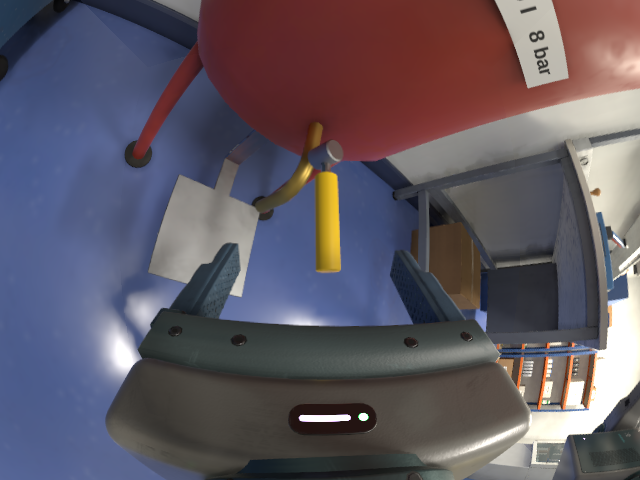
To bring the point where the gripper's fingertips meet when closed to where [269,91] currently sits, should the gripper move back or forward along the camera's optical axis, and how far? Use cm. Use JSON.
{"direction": "forward", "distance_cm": 3.9}

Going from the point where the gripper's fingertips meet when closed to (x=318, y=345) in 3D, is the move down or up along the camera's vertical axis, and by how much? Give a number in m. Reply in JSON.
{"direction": "down", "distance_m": 0.016}

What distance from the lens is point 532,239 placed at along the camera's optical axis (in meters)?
1.459

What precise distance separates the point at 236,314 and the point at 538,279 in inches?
86.17

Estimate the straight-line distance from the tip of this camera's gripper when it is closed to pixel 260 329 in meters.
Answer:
0.094

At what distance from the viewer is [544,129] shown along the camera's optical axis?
0.604 m

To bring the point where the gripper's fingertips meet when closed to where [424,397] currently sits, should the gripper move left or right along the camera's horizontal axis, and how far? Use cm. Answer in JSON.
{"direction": "right", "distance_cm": 2.7}

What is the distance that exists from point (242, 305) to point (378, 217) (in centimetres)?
70.5

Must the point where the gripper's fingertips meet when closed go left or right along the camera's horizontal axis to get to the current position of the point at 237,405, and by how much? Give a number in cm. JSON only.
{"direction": "left", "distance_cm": 1.6}

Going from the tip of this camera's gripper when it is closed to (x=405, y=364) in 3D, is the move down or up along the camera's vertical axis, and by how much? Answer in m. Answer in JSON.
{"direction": "down", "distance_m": 0.021}

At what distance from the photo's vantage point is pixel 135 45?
43.2 centimetres

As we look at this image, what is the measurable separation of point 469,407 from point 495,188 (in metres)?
1.320

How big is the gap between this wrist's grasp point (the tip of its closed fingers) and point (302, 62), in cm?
15.5

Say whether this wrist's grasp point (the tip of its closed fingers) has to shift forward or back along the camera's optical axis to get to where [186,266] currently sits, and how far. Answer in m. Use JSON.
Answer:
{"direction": "forward", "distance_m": 0.181}

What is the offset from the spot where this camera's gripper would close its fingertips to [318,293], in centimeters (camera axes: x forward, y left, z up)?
(63.0, 0.3, -15.6)

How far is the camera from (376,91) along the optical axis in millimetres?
178

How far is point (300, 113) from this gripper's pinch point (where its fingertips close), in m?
0.144

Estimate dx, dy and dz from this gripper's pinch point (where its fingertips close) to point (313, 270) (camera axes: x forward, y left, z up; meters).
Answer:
(0.628, 0.018, -0.082)

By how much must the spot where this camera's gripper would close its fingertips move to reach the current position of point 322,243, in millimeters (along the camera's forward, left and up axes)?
(14, -4, 11)

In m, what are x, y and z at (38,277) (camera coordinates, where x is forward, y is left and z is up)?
(0.280, 0.563, -0.075)
